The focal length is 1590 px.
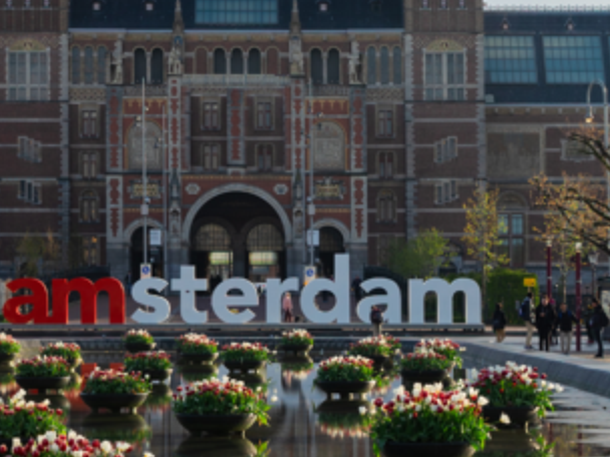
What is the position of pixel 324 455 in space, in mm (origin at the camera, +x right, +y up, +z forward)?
(204, -2518, 17594)

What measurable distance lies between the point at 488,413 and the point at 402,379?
9.30m

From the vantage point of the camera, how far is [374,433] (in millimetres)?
15898

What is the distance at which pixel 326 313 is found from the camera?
61.7m

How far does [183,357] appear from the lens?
3606cm

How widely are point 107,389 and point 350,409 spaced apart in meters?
4.20

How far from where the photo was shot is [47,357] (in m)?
27.5

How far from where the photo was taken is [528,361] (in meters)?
36.9

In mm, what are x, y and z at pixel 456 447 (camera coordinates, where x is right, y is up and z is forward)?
(1468, -2143, 15596)

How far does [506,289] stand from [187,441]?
4993cm

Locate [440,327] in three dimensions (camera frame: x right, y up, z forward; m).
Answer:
(5.12, -3.79, 60.93)

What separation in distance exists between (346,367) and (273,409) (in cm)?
157

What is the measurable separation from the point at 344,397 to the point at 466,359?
15191 millimetres

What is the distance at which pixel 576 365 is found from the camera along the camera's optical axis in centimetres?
3322

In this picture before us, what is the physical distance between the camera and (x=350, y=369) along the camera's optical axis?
2546cm

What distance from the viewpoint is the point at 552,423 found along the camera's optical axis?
2233cm

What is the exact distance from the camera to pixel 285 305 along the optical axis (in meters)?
64.1
